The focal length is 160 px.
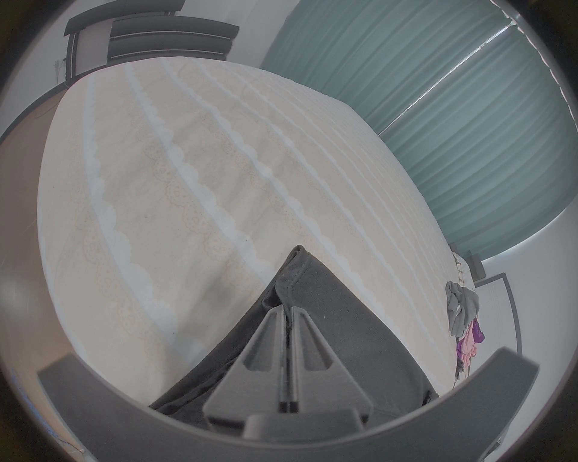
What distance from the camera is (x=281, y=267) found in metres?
0.134

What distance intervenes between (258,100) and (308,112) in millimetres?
150

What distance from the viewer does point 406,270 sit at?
0.861 feet

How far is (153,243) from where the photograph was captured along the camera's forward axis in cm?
9.0

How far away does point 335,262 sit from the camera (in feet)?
0.557

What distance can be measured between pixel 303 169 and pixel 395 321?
26.4 cm

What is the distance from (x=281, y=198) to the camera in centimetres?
16.7

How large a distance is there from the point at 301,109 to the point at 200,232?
15.27 inches

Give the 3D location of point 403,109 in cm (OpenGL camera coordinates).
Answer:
(97.3, 102.6, -91.6)

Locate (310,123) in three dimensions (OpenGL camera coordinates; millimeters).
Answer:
(49, 243, -308)

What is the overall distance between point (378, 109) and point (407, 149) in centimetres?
43.5

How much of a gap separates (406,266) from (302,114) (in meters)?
0.406

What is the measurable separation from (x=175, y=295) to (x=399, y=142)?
167.0 cm

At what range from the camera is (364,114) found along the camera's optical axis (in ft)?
3.726

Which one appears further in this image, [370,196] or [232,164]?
[370,196]

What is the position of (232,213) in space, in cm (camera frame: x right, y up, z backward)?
(-4.9, 1.6, -13.1)

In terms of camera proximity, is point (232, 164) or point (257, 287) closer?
point (257, 287)

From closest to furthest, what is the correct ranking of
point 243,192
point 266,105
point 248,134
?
point 243,192 → point 248,134 → point 266,105

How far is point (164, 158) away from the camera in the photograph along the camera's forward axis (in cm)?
11.4

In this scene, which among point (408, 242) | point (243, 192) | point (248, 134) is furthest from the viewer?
point (408, 242)

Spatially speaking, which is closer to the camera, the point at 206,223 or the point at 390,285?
the point at 206,223

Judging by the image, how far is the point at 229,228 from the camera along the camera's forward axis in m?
0.124

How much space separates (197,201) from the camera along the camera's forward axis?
0.388 feet
